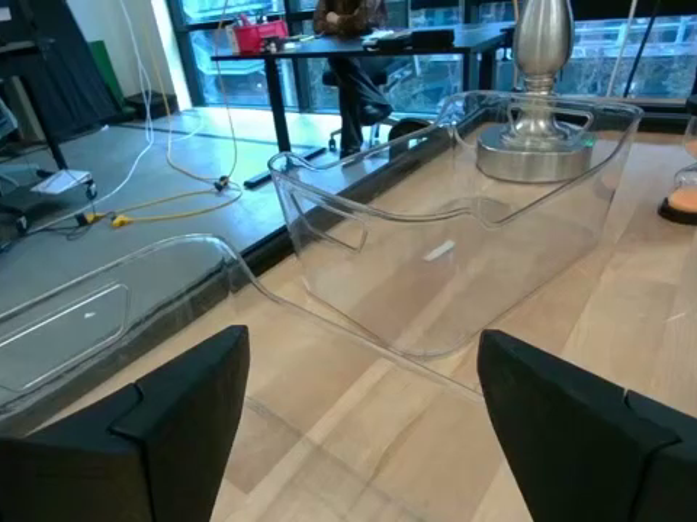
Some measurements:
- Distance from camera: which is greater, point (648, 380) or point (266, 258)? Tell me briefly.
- It's point (266, 258).
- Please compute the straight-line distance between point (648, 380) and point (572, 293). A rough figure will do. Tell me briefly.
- They're about 88 millimetres apart.
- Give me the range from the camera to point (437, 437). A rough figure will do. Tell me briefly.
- Approximately 254 millimetres.
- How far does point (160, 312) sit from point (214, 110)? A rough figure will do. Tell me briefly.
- roughly 5029 millimetres
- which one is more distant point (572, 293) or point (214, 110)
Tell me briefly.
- That would be point (214, 110).
